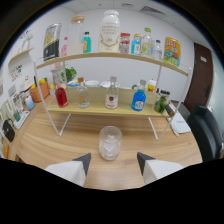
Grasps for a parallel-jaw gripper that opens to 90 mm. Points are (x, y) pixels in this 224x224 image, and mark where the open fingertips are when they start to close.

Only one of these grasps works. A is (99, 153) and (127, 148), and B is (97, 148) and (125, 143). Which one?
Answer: B

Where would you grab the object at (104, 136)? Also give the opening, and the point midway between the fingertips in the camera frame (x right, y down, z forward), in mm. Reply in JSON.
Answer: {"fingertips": [[96, 140], [124, 142]], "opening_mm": 82, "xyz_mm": [-5, 83, 242]}

